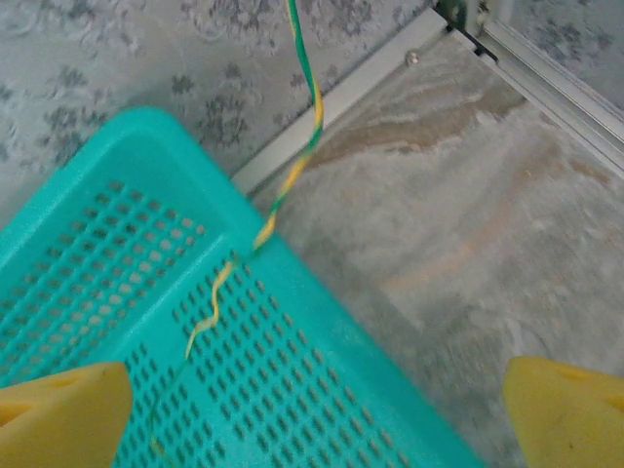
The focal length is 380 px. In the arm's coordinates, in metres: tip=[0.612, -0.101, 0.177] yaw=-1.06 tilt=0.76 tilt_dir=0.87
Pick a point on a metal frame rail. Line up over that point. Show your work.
Metal frame rail: at (546, 67)
Where the gripper would land: (355, 365)
Error right in the image ≈ 0.117 m
Error up in the image ≈ 0.191 m
Image right, in the arm's axes = (cos(yaw), sin(yaw)) = (cos(-1.06), sin(-1.06)) = (0.489, -0.872)
Image up, in the arm's axes = (-sin(yaw), cos(yaw)) = (0.872, 0.489)
Move = error right × image right + error up × image up = 0.117 × (0.489, -0.872) + 0.191 × (0.872, 0.489) = (0.224, -0.009) m
Target = tip + move = (0.612, -0.101) + (0.224, -0.009) = (0.836, -0.110) m
Distance to move = √(0.224² + (-0.009)²) = 0.224 m
Lined up to begin with (within 0.02 m)? 0.224 ≥ 0.02, so no
